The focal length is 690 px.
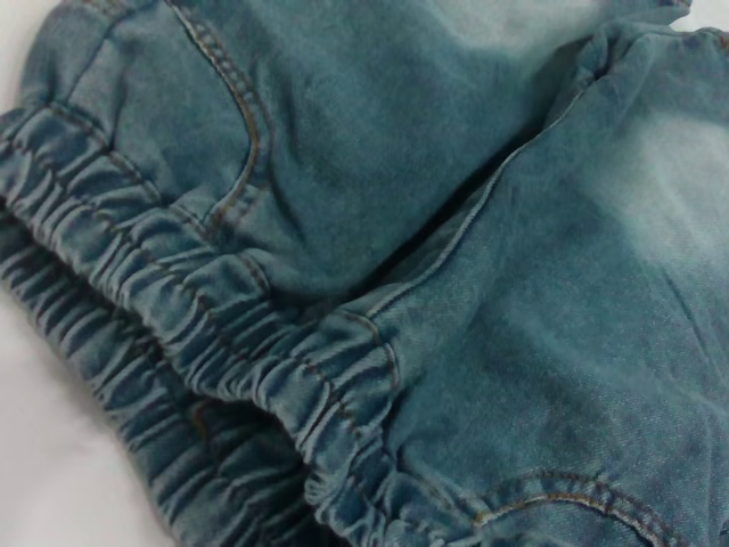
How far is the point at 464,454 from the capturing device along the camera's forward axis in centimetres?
22.4

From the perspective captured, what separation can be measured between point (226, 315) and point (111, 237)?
0.039 meters

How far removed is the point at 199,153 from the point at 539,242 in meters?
0.144

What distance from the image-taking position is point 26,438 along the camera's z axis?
7.16 inches

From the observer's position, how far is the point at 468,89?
31.3 cm

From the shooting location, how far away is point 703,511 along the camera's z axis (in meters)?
0.248

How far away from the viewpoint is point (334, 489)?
191mm

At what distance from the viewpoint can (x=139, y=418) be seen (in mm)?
186

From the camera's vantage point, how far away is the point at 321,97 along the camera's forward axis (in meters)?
0.272

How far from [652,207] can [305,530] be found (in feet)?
0.796

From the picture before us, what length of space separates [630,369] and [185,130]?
0.190 m

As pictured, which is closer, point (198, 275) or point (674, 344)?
point (198, 275)

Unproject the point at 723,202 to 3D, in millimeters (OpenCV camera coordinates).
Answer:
(199, -41, 381)

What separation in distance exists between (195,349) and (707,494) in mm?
192

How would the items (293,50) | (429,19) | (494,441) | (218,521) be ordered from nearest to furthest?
(218,521), (494,441), (293,50), (429,19)

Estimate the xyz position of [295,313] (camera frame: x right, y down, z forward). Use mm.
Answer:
(-19, 12, 217)

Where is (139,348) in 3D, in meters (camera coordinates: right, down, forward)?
(-0.060, 0.020, 0.192)

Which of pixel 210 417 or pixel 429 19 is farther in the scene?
pixel 429 19

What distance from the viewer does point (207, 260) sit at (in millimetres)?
207

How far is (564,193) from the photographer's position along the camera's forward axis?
31.4 cm

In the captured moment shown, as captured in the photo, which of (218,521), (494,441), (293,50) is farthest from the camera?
(293,50)

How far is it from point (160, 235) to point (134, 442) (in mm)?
59
